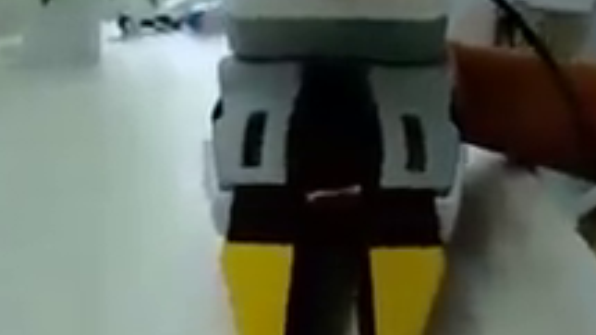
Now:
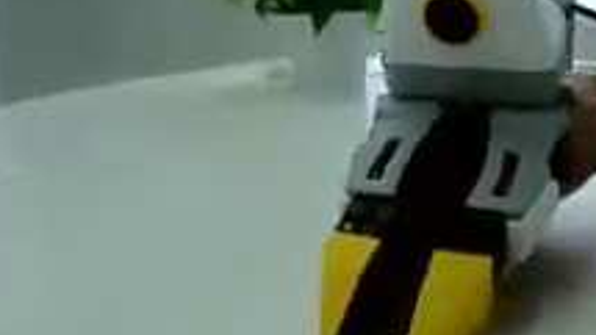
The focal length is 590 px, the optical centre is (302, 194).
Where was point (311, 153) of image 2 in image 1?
[34, 133]
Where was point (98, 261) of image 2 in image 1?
out of view
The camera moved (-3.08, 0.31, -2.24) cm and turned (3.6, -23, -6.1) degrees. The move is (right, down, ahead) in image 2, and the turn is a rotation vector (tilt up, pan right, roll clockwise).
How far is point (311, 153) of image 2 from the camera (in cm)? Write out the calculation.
In image 1: (34, 133)
Lens distortion: too large to triangulate
Depth by eye ≈ 50.9 cm
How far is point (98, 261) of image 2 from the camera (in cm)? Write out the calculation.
In image 1: out of view, so can't triangulate
Depth by eye ≈ 29.1 cm
